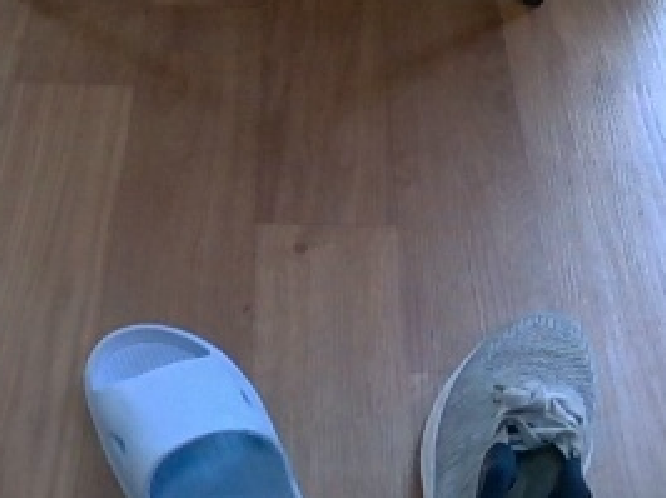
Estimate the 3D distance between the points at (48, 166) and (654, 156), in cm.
50.0
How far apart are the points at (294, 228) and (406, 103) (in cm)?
17.7
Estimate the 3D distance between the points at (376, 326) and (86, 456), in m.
0.219
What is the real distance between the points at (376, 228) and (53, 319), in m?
0.250
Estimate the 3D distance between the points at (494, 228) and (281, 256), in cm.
16.9
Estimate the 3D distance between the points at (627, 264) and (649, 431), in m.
0.142
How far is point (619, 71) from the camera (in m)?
0.874
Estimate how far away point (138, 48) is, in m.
0.854
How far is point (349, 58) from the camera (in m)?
0.858
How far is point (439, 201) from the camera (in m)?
0.764
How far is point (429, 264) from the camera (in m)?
0.730
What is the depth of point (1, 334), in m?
0.678
